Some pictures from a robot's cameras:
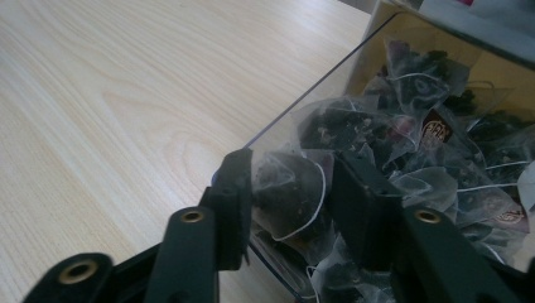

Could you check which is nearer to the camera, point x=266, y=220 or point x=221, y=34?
Point x=266, y=220
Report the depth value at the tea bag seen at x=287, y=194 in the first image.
8.9 cm
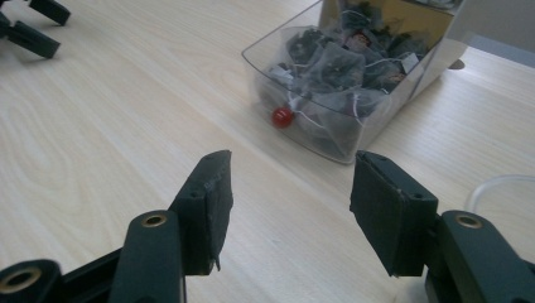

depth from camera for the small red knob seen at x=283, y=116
21.8 cm
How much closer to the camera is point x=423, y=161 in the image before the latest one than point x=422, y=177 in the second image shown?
10.1 cm
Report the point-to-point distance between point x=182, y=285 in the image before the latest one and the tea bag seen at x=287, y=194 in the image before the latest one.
4.8 cm
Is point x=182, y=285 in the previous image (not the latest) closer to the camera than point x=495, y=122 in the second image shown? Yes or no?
Yes
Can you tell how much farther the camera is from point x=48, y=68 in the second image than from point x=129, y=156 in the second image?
8.0 cm
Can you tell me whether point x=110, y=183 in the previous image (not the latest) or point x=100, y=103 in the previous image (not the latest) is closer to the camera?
Point x=110, y=183 in the previous image (not the latest)
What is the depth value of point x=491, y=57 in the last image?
40.1 cm
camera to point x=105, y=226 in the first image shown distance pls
15.2 cm
